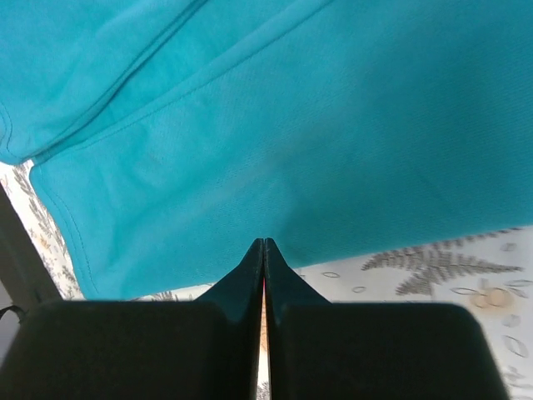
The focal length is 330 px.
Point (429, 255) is zero centimetres above the table.
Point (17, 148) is two centimetres above the table.
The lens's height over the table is fourteen centimetres.
